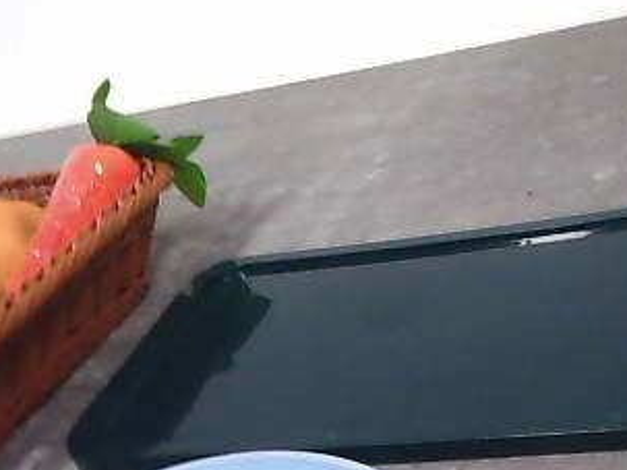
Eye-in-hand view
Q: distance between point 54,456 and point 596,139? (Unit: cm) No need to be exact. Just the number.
33
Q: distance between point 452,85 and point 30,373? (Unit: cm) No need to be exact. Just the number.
37
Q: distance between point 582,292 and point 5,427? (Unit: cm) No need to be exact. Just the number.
26
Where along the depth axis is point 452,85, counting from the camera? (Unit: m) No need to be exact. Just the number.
0.68
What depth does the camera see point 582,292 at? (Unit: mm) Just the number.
383
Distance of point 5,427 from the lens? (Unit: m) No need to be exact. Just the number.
0.43
